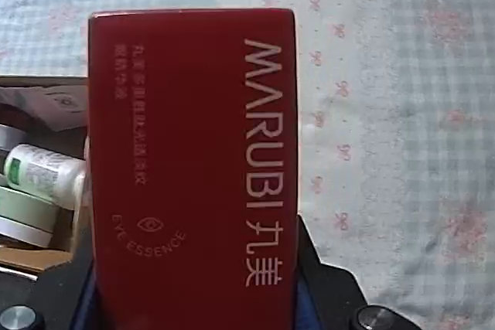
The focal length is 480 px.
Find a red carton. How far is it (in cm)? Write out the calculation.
Location: (192, 107)
Opposite edges: (93, 235), (295, 231)
Span in pixels = sqrt((295 - 93)**2 + (235 - 231)**2) = 202 px
True span ~ 4.1 cm
Distance from the camera = focal length * true span / span in pixels = 480 * 4.1 / 202 = 9.7 cm
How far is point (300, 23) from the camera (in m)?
0.459
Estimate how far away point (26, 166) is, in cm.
43.7
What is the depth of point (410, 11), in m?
0.428
